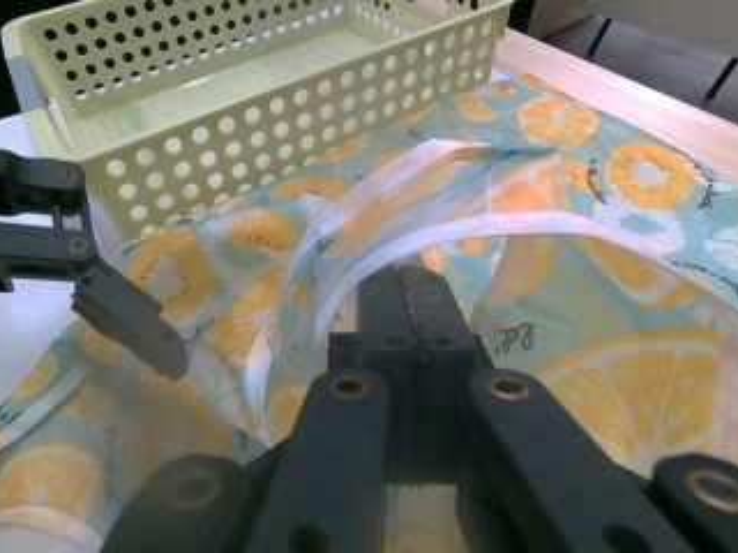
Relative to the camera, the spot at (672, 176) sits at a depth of 290 millimeters.
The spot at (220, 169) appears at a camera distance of 273 millimeters.
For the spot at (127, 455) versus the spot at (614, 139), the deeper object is the spot at (614, 139).
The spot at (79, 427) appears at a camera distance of 220 millimeters.
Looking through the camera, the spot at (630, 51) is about 1774 millimeters away.
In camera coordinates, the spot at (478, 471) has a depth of 69 millimeters.
